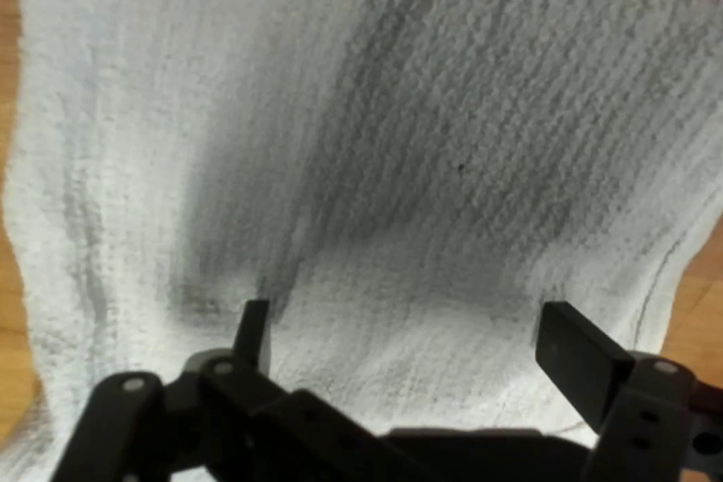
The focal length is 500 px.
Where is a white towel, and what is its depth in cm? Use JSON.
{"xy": [414, 165], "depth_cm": 15.2}
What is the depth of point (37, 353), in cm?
18.5
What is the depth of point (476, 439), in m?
0.094
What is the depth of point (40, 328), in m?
0.179
